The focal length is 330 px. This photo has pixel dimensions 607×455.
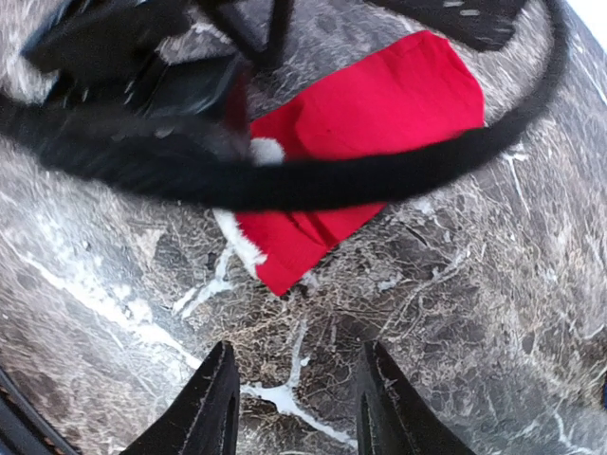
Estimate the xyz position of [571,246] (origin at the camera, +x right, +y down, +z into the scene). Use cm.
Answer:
(23.0, 1.5, 20.2)

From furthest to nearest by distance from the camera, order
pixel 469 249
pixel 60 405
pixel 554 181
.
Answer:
pixel 554 181, pixel 469 249, pixel 60 405

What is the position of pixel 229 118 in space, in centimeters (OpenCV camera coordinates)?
(-1.7, -2.8, 7.9)

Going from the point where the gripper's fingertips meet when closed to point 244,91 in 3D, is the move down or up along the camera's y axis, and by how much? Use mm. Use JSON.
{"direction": "up", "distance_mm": 67}

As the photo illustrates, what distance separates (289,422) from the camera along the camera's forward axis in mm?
150

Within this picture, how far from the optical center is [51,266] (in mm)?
139

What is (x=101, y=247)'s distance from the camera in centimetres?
14.6

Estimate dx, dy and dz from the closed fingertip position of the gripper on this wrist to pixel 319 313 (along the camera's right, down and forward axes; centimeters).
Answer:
(1.2, 1.3, 8.0)

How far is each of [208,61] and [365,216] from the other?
11.8 centimetres

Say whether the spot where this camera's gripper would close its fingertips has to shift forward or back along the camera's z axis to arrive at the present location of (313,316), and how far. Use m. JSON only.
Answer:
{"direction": "forward", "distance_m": 0.079}

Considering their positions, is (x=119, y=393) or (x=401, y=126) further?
(x=401, y=126)

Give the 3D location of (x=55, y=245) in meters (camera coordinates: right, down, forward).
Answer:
(-0.127, 0.009, 0.141)

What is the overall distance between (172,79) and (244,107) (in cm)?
2.2

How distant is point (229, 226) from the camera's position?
6.01 inches

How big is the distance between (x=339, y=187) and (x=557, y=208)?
191 mm

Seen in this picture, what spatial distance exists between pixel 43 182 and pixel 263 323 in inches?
5.69

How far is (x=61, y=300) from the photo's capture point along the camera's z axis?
13.8 centimetres

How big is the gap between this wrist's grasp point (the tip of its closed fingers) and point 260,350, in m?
0.081

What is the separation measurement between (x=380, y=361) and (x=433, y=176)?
0.149 meters

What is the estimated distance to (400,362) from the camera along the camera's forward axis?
16.4 centimetres

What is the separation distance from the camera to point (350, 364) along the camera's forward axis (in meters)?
0.160

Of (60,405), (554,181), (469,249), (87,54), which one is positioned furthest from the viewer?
(554,181)

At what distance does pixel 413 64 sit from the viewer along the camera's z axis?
7.22 inches

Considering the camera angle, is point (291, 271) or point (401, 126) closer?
point (291, 271)

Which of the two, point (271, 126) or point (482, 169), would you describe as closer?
point (271, 126)

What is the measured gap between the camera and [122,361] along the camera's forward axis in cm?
14.0

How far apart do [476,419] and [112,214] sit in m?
0.255
